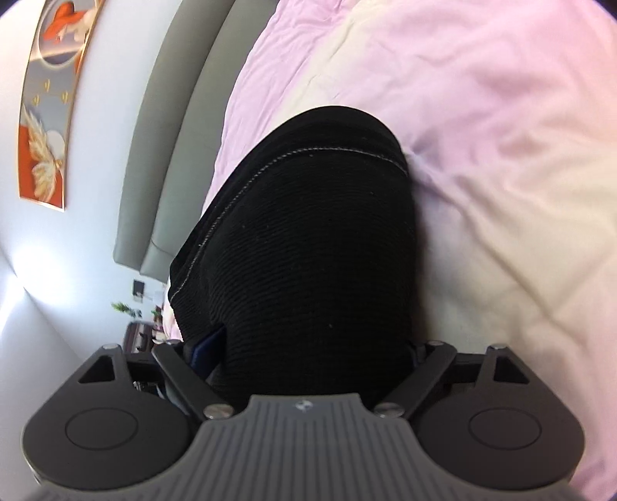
Estimate the camera's range to the grey padded headboard seen at 174,135. Round it. Use a full sentence.
=> Seen from the camera, the grey padded headboard seen at 174,135 lies at a depth of 103 cm.
How much is the distance from the surface at 520,97 to the surface at 483,62? Round it. Use a full sentence.
=> The vector from the surface at 520,97 to the surface at 483,62 has a length of 4 cm.
Using depth, how far is the surface at 294,418 from the grey padded headboard seen at 174,135? Round it. Use a full sentence.
=> The direct distance between the surface at 294,418 and the grey padded headboard seen at 174,135 works out to 125 cm.
Is the surface at 483,62 out past 5 cm from the camera? Yes or no?
=> Yes.
